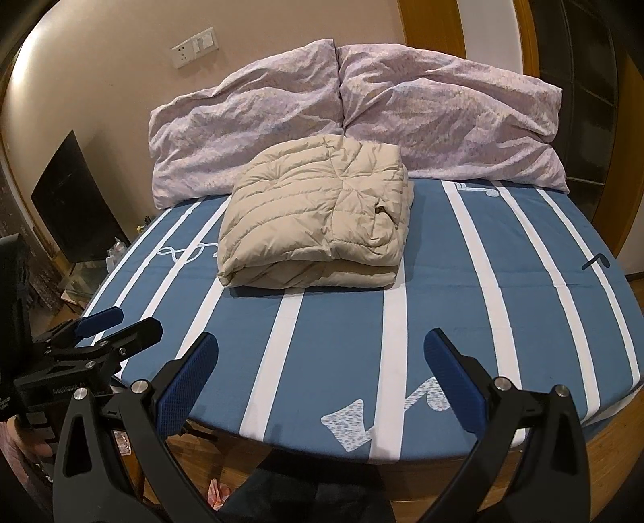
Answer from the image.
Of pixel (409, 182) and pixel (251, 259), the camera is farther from pixel (409, 182).
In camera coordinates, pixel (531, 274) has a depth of 26.6 cm.
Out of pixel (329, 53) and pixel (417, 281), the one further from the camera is pixel (329, 53).
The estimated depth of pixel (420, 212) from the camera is 41.9 cm.
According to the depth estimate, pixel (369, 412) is 20.4 cm from the camera.
